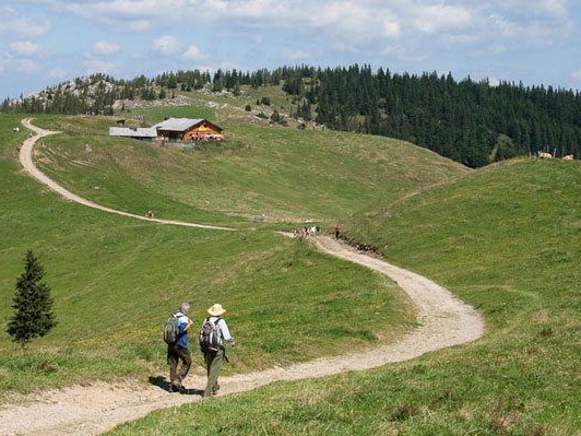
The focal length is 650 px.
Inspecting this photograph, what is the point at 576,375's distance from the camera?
52.8ft

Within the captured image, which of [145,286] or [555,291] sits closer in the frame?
[555,291]

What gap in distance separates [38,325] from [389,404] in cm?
3360

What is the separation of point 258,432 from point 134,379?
760 centimetres

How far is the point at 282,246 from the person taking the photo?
5786 cm

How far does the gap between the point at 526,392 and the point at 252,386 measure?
24.3 ft

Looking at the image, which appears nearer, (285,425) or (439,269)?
(285,425)

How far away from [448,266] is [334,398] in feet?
106

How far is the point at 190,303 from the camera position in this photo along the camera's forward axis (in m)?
43.6

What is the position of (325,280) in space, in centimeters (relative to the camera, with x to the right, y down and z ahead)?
(222, 398, 4194)

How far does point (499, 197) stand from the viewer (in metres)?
57.8

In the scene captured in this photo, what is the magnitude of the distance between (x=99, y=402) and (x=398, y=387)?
24.0ft

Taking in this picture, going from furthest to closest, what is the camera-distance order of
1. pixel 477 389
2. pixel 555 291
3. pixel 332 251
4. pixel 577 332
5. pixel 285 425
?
pixel 332 251, pixel 555 291, pixel 577 332, pixel 477 389, pixel 285 425

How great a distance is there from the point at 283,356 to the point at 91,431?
9.76 meters

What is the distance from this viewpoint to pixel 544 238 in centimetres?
4575

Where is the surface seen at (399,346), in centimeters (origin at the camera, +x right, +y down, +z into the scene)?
(423, 508, 2612)

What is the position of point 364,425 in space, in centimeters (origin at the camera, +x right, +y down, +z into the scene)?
(134, 382, 1216)

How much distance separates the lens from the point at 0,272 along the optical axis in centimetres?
6387

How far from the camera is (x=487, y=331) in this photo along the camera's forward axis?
94.0ft

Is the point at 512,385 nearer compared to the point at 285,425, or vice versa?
the point at 285,425

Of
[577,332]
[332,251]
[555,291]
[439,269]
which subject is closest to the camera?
[577,332]

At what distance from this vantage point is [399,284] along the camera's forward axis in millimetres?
39964

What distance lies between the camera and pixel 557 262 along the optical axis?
40406 millimetres
